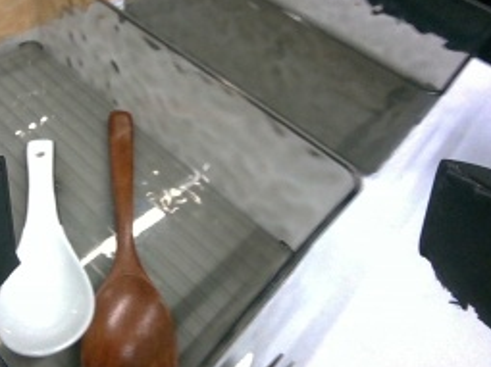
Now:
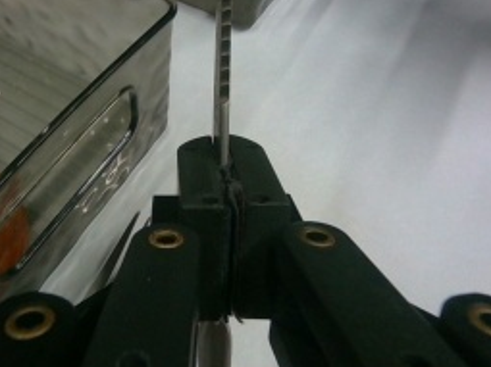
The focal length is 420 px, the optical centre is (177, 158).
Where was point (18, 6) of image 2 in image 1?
[183, 120]
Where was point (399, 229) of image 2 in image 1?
out of view
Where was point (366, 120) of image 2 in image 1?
hidden
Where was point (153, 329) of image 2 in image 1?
on the gripper
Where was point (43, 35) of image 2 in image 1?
[196, 148]
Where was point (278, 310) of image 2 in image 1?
on the gripper
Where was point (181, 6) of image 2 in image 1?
hidden
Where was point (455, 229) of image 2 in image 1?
out of view
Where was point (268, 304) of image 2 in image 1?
on the gripper
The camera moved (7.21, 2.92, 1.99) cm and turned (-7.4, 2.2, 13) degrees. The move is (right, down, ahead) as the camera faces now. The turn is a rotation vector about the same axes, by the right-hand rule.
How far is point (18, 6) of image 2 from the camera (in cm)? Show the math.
Same point in image 1: (183, 120)
Lens distortion: small
Corrected for the turn = (183, 120) rotated by (7.4, -2.2, -13) degrees = (152, 66)
Parallax in x = 152 − 18 = 134 px
Pixels from centre = 152 − 177 = -25 px
Depth = (focal length × move right − pixels from centre × move ahead) / parallax = (420 × 7.21 − (-25) × 1.99) / 134 = (3028.2 − (-49.75)) / 134 = 3077.95 / 134 = 23.0 cm
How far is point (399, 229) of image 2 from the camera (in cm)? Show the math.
Same point in image 1: out of view, so can't triangulate
Estimated depth ≈ 19.9 cm
